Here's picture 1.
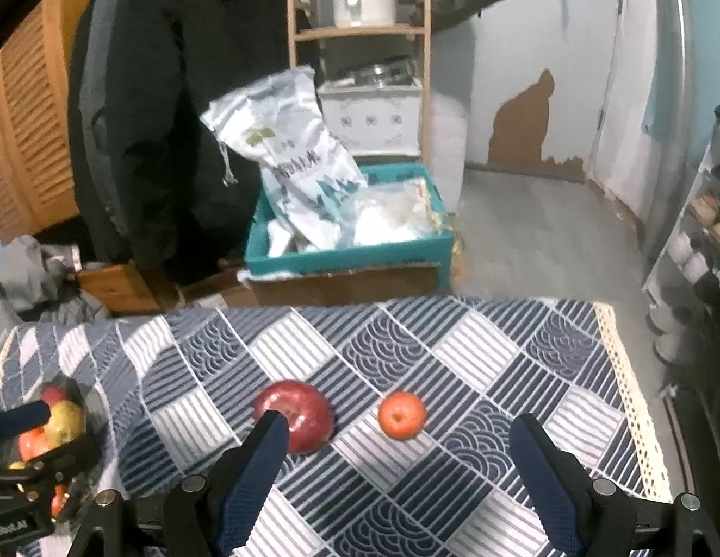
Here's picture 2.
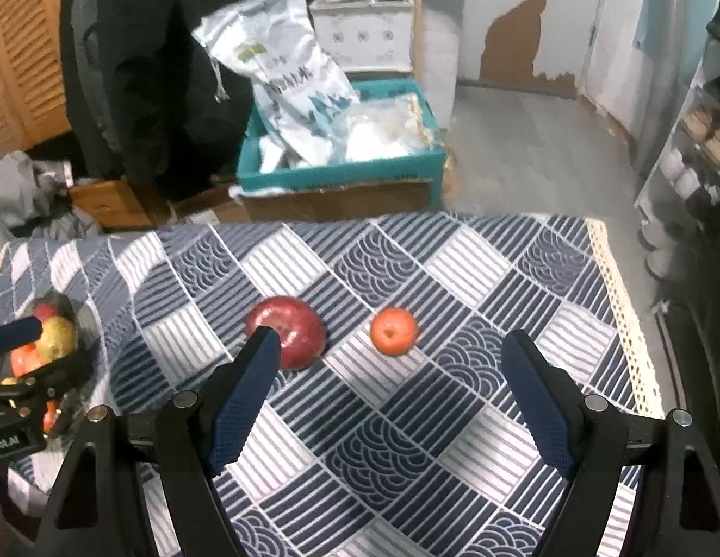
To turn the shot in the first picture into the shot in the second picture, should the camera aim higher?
no
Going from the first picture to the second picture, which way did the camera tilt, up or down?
down
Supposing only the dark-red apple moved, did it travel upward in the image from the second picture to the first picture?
no
